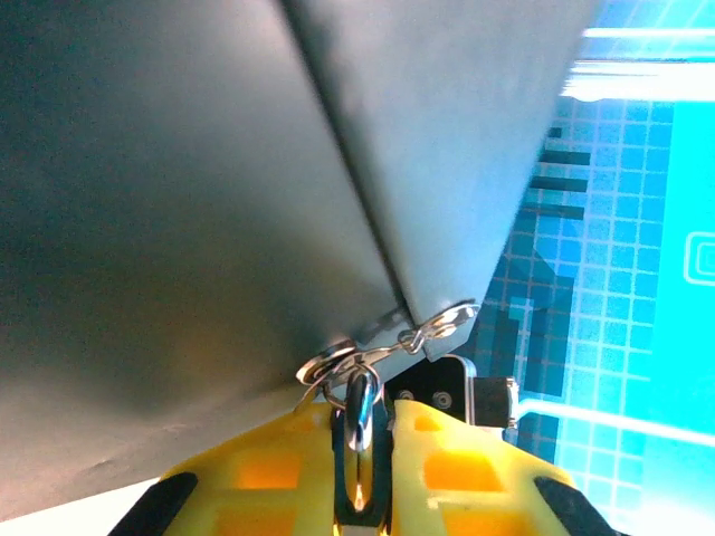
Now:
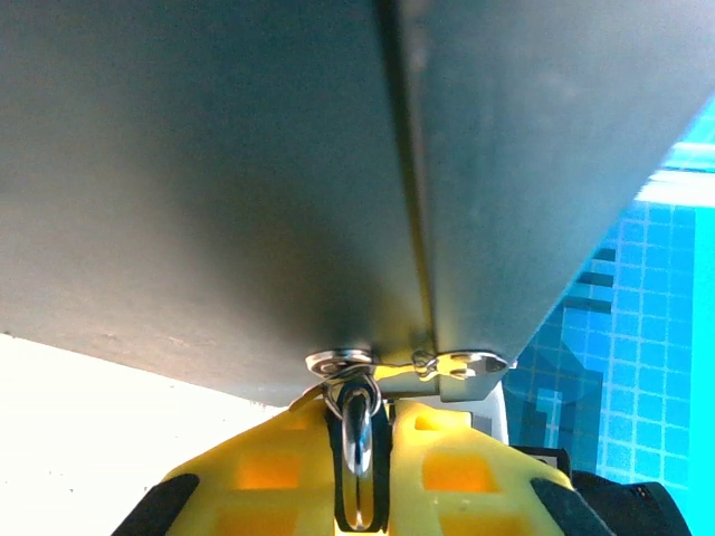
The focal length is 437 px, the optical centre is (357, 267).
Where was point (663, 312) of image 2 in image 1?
[635, 214]
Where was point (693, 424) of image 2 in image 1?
[657, 321]
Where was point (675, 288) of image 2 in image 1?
[648, 189]
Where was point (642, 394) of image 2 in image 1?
[611, 296]
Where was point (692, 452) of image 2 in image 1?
[655, 348]
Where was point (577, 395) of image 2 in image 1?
[548, 302]
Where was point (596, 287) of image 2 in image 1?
[569, 193]
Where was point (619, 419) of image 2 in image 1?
[587, 320]
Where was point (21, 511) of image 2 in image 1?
out of view
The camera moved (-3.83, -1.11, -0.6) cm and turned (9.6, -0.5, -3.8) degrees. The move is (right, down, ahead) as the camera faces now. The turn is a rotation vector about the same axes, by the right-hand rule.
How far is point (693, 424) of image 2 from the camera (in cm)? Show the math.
Same point in image 1: (657, 321)
Lens distortion: small
With the camera's turn undone = (657, 321) rotated by (-9.6, 0.5, 3.8) degrees = (668, 419)
Parallax in x = 668 - 693 = -25 px
Pixels from centre = 668 - 357 = 311 px
Depth = (focal length · move right - pixels from centre · move ahead) / parallax = (437 · (-3.83) - 311 · (-0.6)) / (-25) = (-1673.71 - (-186.6)) / (-25) = -1487.11 / (-25) = 59.5 cm
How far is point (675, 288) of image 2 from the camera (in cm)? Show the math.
Same point in image 1: (648, 189)
Lens distortion: small
With the camera's turn undone = (648, 189) rotated by (-9.6, 0.5, 3.8) degrees = (652, 282)
Parallax in x = 652 - 675 = -23 px
Pixels from centre = 652 - 357 = 295 px
Depth = (focal length · move right - pixels from centre · move ahead) / parallax = (437 · (-3.83) - 295 · (-0.6)) / (-23) = (-1673.71 - (-177)) / (-23) = -1496.71 / (-23) = 65.1 cm
